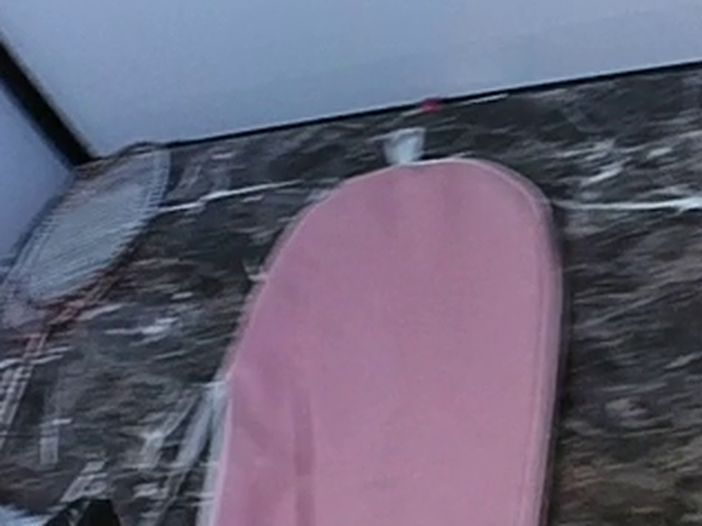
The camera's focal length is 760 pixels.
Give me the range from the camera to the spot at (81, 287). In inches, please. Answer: 28.2 in
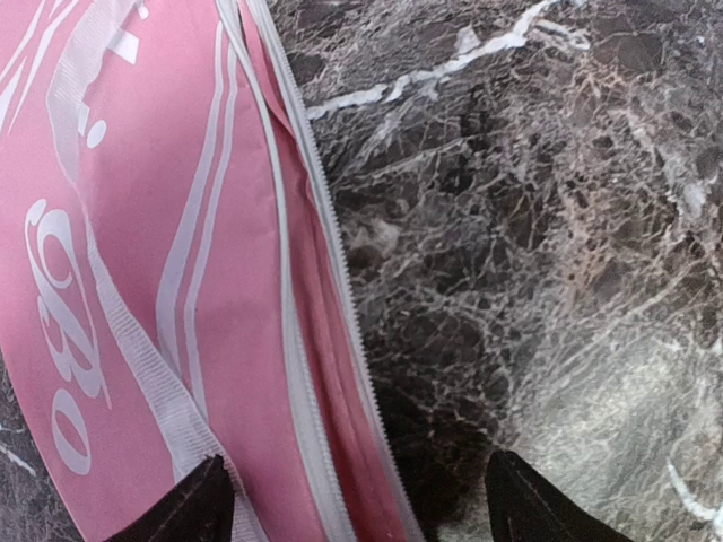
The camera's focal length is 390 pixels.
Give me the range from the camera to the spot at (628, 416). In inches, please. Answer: 3.7 in
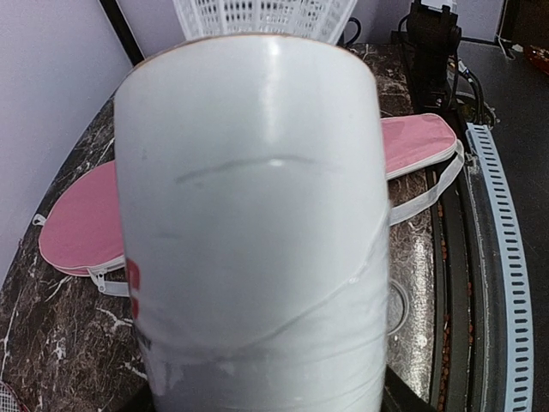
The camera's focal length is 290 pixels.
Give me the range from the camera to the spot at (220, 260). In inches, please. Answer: 2.0 in
